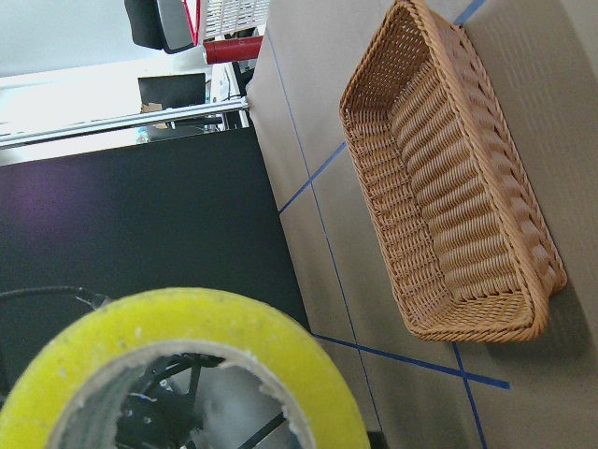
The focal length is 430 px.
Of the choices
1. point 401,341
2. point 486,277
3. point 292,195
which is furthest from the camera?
point 292,195

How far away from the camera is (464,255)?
1.676 ft

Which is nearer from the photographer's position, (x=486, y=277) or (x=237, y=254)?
(x=486, y=277)

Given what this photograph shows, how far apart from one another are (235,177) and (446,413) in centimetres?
99.5

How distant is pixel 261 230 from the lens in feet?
4.668

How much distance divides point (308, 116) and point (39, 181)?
2.913 feet

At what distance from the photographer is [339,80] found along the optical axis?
754 mm

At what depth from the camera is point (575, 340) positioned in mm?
403

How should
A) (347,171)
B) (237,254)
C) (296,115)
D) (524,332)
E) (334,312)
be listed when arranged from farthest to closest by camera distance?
(237,254)
(334,312)
(296,115)
(347,171)
(524,332)

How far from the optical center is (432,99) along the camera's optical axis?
1.649 feet

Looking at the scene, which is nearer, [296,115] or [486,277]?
[486,277]

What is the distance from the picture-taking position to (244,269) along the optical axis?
4.556 feet

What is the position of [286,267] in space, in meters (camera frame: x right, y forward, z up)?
(-0.045, 1.418, -0.144)

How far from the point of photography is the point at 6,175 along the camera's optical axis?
4.203ft

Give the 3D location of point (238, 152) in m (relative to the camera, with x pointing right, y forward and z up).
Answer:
(-0.207, 1.458, 0.240)

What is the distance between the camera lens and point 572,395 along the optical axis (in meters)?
0.421

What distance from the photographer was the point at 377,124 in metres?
0.608

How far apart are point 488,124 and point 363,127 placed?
0.227 meters

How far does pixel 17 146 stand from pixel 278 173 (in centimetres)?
76.8

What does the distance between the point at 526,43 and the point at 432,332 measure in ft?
1.046

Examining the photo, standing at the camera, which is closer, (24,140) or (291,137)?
(291,137)

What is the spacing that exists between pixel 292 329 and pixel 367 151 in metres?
0.521

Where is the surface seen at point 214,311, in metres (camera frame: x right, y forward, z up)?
(-0.021, 0.108, -0.022)
